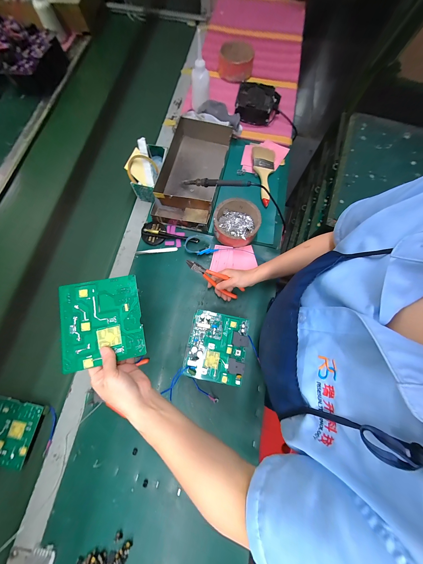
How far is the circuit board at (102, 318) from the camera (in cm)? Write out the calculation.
Opposite edges: (60, 329), (141, 316)
Physical size parallel to the image plane ≈ 12.8 cm
Size in pixels = √((141 − 60)² + (329 − 316)²) = 82 px
Focal length ≈ 190 px
Distance from the camera = focal length × physical size ÷ size in pixels = 190 × 12.8 ÷ 82 = 29.7 cm
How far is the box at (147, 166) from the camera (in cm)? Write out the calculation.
Opposite edges: (155, 145), (142, 201)
Physical size parallel to the image plane ≈ 16.2 cm
Size in pixels = √((155 − 142)² + (201 − 145)²) = 57 px
Distance from the camera = focal length × physical size ÷ size in pixels = 190 × 16.2 ÷ 57 = 54.0 cm
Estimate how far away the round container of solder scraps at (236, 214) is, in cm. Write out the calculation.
Opposite edges: (237, 198), (237, 247)
Physical size parallel to the image plane ≈ 13.7 cm
Size in pixels = 247 − 198 = 49 px
Distance from the camera = focal length × physical size ÷ size in pixels = 190 × 13.7 ÷ 49 = 53.1 cm
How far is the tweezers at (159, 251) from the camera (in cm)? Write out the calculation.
Opposite edges: (135, 253), (178, 248)
Physical size parallel to the image plane ≈ 11.7 cm
Size in pixels = √((178 − 135)² + (253 − 248)²) = 43 px
Distance from the camera = focal length × physical size ÷ size in pixels = 190 × 11.7 ÷ 43 = 51.7 cm
